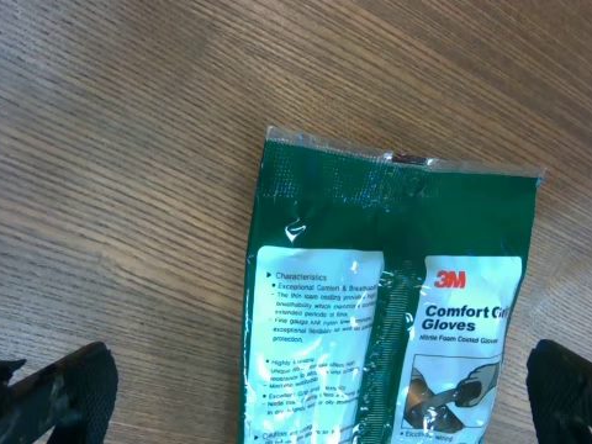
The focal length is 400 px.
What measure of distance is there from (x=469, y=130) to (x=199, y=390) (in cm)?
16.5

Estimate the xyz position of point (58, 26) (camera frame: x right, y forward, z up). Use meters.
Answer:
(-0.079, 0.138, 0.065)

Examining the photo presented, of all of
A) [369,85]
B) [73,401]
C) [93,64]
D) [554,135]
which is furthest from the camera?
[554,135]

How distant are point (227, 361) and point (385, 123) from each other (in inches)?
4.78

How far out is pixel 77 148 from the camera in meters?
0.146

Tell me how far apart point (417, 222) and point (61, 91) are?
0.141 meters

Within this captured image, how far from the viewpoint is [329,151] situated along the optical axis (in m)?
0.156

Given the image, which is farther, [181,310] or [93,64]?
[181,310]

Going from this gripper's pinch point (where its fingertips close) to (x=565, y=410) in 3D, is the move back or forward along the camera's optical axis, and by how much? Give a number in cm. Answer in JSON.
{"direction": "back", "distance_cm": 2.1}

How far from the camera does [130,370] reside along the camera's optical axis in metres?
0.164

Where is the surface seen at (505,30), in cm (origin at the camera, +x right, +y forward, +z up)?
(9.4, 17.2, 8.6)

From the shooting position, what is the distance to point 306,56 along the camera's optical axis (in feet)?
0.514

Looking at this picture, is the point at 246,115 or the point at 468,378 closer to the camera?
the point at 246,115

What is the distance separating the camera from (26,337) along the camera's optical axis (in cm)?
15.4

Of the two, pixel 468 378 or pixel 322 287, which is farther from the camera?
pixel 468 378

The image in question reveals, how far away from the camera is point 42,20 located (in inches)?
5.41

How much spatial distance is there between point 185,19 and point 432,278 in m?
0.140

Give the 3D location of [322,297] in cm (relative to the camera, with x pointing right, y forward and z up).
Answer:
(1.1, 16.1, -3.0)

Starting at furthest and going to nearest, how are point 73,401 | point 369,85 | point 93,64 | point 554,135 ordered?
1. point 554,135
2. point 369,85
3. point 93,64
4. point 73,401

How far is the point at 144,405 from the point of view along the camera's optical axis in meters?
0.168

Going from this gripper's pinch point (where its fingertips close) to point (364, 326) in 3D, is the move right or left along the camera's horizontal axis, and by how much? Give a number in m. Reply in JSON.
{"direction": "right", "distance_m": 0.023}

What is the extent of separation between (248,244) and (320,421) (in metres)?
0.085

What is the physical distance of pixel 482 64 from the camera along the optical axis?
0.173 meters

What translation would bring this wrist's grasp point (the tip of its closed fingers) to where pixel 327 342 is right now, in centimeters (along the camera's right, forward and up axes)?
(0.8, 7.0, -1.6)

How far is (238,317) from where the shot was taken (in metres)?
0.170

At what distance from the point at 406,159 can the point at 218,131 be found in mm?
75

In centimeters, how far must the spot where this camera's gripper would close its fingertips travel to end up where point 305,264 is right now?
6.5
